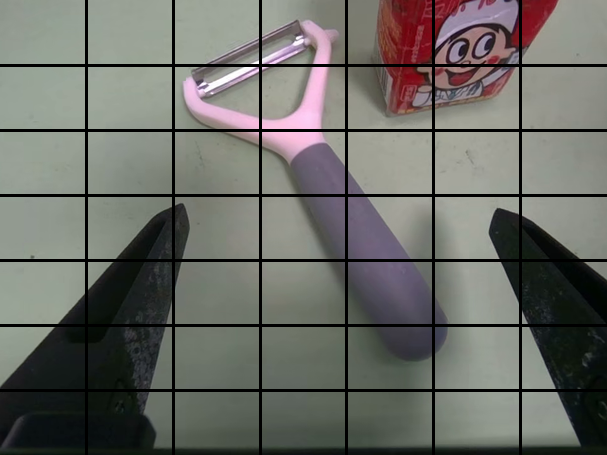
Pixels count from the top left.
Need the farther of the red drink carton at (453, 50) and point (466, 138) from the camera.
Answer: point (466, 138)
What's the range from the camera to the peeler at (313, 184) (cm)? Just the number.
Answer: 15.1
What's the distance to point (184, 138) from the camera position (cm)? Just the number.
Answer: 17.5
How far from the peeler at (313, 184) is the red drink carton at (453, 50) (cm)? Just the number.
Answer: 6.5
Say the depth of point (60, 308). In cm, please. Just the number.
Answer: 16.0
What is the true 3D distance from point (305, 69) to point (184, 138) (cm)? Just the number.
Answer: 6.1
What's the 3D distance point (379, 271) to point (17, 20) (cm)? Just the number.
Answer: 20.8
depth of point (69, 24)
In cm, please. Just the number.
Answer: 19.3
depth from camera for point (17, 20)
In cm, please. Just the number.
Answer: 19.6
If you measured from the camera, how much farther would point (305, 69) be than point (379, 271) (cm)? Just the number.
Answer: 4.2
